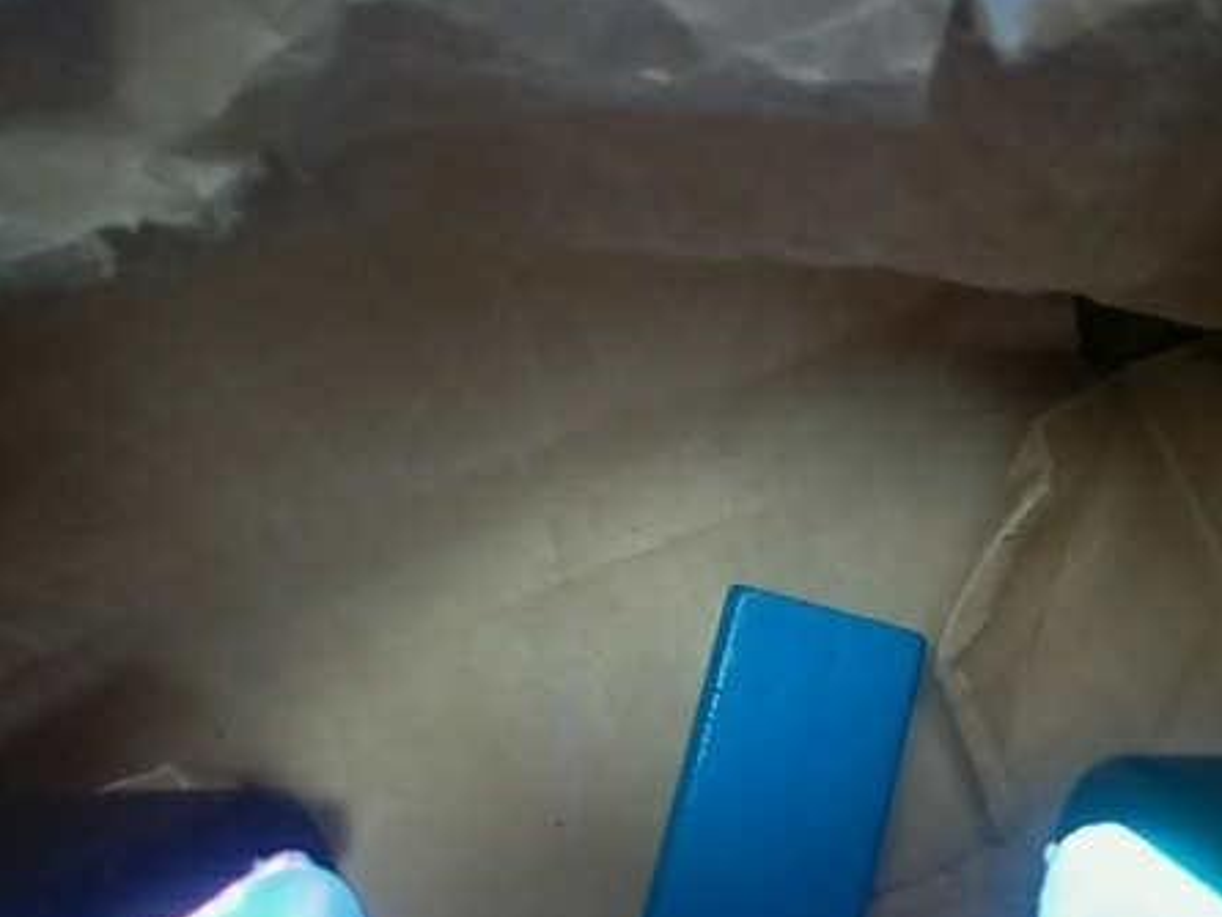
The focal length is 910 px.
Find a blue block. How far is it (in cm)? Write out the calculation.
Pixel: (756, 910)
Edge pixels: (675, 799), (880, 850)
Apparent span = sqrt((880 - 675)^2 + (850 - 799)^2) = 211 px
Real span ≈ 3.0 cm
Depth = focal length * real span / apparent span = 910 * 3.0 / 211 = 12.9 cm
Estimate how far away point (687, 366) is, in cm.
14.3
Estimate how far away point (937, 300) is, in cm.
14.5
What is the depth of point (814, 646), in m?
0.132
